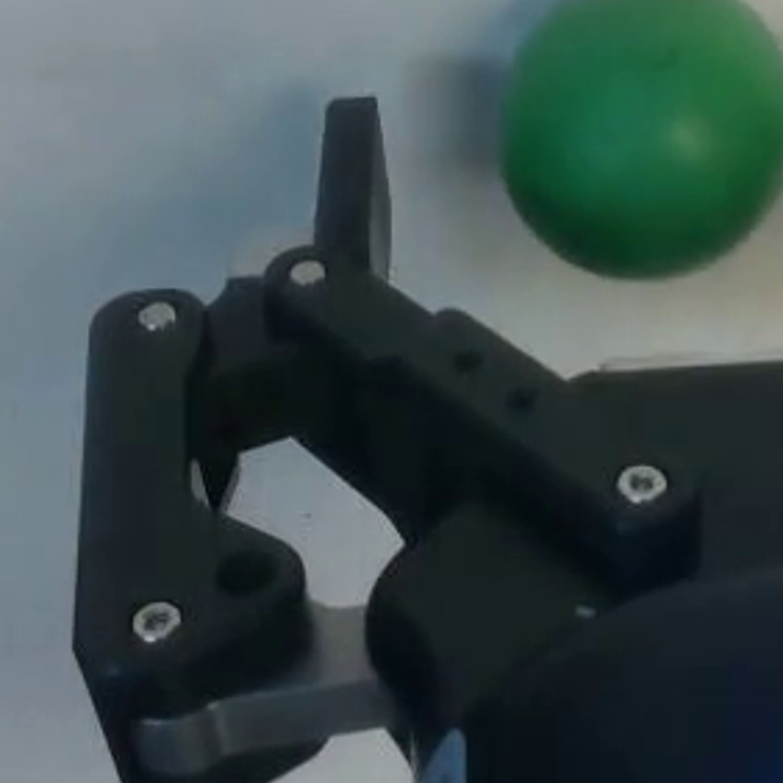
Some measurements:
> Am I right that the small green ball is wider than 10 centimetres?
No
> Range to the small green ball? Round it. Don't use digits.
Twenty-two centimetres
